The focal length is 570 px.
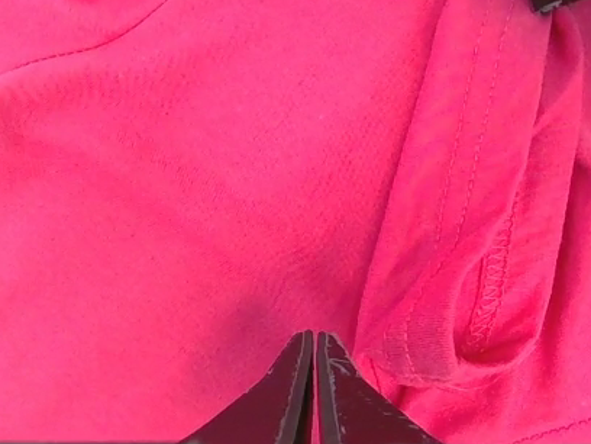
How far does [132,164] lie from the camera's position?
0.193m

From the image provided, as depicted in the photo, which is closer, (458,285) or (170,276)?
(458,285)

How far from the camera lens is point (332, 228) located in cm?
18.1

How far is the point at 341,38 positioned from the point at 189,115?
5.5cm

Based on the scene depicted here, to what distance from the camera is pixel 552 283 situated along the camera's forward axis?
0.159 meters

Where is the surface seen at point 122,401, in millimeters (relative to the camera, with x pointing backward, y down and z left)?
(-187, 60, 58)

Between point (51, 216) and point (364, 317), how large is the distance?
111mm

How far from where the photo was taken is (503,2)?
0.552 ft

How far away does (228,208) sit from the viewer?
0.187m

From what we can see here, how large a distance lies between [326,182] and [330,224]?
1.4 centimetres

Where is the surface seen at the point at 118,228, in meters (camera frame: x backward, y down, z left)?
(-0.193, 0.003, 0.059)

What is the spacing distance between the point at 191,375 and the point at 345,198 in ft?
0.250

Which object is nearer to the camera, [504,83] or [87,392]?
[504,83]

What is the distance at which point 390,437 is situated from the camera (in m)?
0.078

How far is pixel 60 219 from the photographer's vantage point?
7.75 inches

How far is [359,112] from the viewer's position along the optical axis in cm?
18.4

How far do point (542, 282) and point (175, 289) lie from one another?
0.114m

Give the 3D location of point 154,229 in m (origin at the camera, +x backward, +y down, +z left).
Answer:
(-0.191, 0.003, 0.047)

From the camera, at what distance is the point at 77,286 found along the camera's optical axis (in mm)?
194

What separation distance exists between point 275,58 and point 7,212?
106 mm

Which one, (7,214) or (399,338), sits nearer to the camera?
(399,338)
